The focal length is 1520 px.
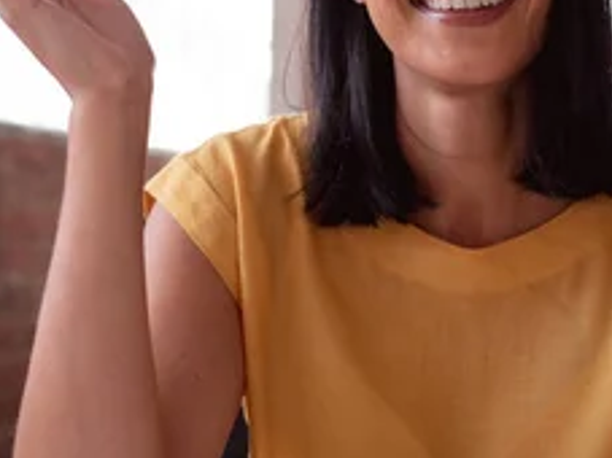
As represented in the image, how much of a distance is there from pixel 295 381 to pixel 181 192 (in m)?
0.17

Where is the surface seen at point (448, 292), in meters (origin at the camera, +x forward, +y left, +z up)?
(1.18, -0.11, -0.05)

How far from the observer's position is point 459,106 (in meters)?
1.26

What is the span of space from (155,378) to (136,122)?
17cm

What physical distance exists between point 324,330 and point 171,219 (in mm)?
148

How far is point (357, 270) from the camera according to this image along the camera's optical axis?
119cm

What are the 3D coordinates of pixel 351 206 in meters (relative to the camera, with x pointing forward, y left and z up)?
(1.21, -0.04, 0.02)

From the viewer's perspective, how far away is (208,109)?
3.72 metres

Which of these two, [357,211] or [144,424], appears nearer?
[144,424]

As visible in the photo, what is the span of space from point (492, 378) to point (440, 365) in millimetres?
40

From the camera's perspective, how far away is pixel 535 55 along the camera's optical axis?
1300mm

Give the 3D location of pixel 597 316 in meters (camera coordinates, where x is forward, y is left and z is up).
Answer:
(1.16, -0.22, -0.07)

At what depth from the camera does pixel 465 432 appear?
45.3 inches

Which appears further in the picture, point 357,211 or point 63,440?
point 357,211

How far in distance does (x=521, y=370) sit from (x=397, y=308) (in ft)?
0.35

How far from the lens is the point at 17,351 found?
10.4ft

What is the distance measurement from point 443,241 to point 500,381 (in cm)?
13

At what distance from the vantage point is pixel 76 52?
40.7 inches

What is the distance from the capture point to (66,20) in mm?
1046

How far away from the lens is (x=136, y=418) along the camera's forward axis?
101 cm
